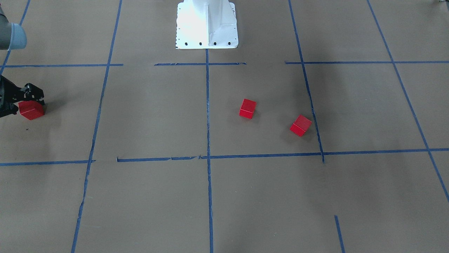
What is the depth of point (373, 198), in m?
0.804
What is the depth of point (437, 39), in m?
1.127
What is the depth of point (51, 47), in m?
1.001
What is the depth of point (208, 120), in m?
0.893
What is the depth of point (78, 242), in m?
0.714
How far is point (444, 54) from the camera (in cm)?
107.8
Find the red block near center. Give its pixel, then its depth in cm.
(247, 109), 86.3 cm
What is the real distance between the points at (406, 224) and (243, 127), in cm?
60.7
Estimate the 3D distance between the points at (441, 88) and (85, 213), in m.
1.424
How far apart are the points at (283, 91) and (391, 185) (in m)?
0.494
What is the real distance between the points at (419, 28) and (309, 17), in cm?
52.2
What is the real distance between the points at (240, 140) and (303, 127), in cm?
22.5
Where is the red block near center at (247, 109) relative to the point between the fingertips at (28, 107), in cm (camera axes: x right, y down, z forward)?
75.3, 0.2, 3.3
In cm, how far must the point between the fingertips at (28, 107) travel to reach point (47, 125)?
8.1
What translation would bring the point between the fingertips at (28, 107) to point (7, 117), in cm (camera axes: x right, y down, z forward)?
-9.8, 3.1, 2.6
